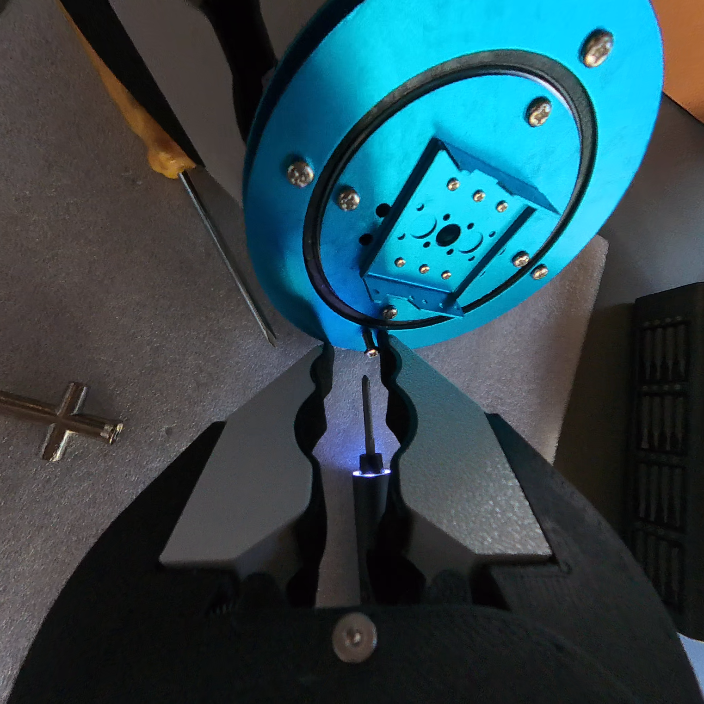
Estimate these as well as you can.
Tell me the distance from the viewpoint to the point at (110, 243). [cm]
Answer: 14.4
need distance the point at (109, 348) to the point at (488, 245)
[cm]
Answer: 13.8
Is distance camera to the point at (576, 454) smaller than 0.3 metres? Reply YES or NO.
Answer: YES.
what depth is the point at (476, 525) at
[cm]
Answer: 6.6
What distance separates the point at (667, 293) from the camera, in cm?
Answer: 20.0
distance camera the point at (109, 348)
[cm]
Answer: 13.9
